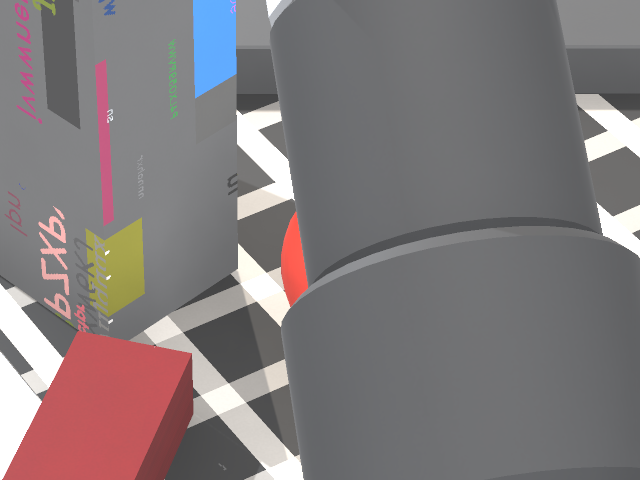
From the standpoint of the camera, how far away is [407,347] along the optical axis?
0.431 metres

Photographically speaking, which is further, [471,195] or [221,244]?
[221,244]

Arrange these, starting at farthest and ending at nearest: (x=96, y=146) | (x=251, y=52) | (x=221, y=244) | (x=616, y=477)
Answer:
(x=251, y=52), (x=221, y=244), (x=96, y=146), (x=616, y=477)

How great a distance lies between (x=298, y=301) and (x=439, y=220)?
0.029 meters

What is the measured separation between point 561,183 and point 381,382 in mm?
51

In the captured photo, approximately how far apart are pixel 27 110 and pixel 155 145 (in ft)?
0.133

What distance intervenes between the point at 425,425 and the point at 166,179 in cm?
38.5

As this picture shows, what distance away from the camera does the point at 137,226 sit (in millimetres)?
803

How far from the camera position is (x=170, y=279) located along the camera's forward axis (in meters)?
0.830

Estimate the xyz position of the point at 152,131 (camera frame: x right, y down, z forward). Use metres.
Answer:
(-0.051, -0.033, 0.786)

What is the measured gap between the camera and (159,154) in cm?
79.4

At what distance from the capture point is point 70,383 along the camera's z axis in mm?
777

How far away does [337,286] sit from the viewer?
442 mm

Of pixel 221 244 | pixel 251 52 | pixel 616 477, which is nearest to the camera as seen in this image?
pixel 616 477

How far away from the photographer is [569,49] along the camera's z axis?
920 mm

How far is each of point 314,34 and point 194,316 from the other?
0.383 meters

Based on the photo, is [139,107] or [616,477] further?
[139,107]

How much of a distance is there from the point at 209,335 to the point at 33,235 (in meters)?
0.065

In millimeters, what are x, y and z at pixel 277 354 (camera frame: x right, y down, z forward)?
(-14, 37, 826)

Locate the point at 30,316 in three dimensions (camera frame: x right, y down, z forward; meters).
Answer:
(-0.094, 0.025, 0.838)

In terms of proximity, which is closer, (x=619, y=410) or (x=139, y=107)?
(x=619, y=410)

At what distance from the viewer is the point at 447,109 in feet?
1.474

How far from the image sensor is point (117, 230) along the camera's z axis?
31.35 inches
